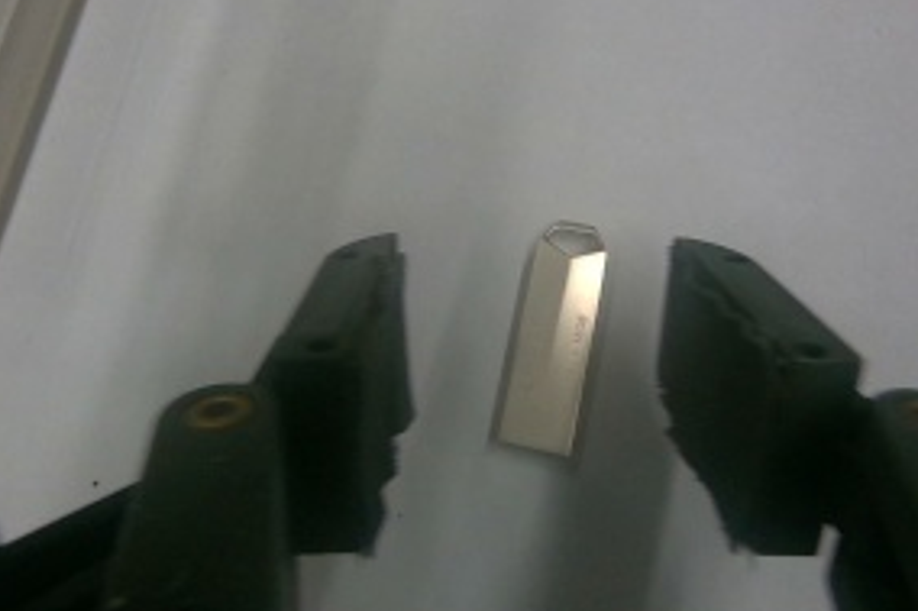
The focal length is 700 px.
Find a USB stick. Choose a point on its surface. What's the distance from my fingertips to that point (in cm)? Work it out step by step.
Where the fingertips would meet: at (528, 318), depth ≈ 11.4 cm
USB stick: at (554, 337), depth ≈ 11.9 cm
Ahead = object depth − fingertip depth = 11.9 − 11.4 = 0.5 cm
Right of the fingertips ≈ 0.5 cm
Down from the fingertips ≈ 0.4 cm
Total distance = √(ahead² + right² + down²) = √(0.5² + 0.5² + 0.4²) = 0.8 cm
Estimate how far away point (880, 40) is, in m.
0.13
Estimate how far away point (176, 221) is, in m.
0.13
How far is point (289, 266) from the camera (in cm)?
12.7
